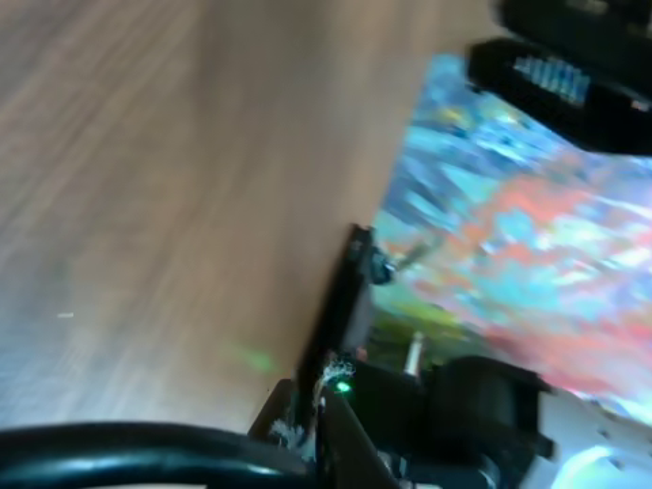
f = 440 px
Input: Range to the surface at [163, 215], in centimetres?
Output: about 16.8 cm
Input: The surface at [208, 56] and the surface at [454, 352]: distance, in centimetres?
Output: about 147.5 cm
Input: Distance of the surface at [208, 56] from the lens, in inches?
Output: about 6.9 in
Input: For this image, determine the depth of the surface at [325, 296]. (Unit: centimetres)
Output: about 38.0 cm
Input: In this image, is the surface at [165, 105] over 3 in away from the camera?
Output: yes
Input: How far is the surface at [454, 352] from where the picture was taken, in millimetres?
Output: about 1500 mm
